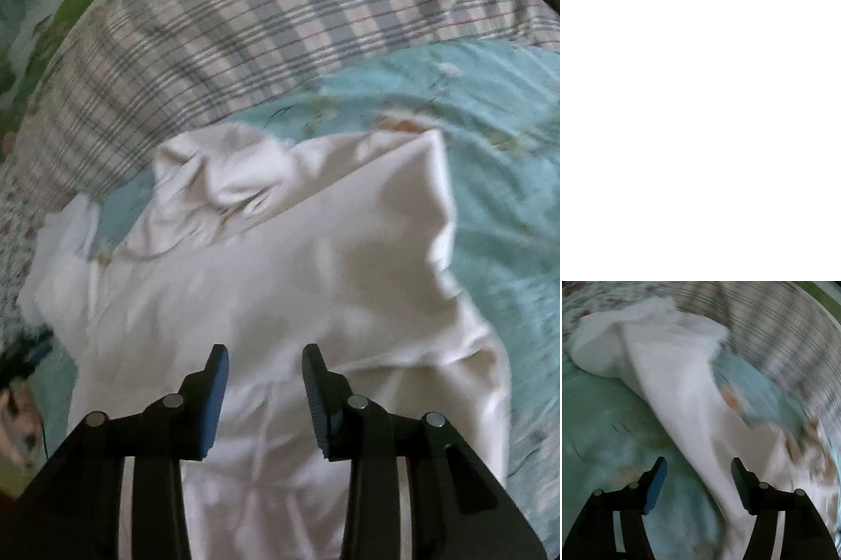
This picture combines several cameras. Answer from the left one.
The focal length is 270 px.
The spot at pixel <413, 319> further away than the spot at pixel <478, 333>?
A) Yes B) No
A)
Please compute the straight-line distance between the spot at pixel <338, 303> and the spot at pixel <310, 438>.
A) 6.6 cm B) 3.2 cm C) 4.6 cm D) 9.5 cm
D)
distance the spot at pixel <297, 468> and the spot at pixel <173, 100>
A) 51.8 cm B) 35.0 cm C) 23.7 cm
A)
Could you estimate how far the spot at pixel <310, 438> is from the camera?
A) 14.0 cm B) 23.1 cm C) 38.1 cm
A)
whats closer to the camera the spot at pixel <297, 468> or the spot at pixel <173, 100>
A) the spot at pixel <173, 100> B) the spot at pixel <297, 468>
B)
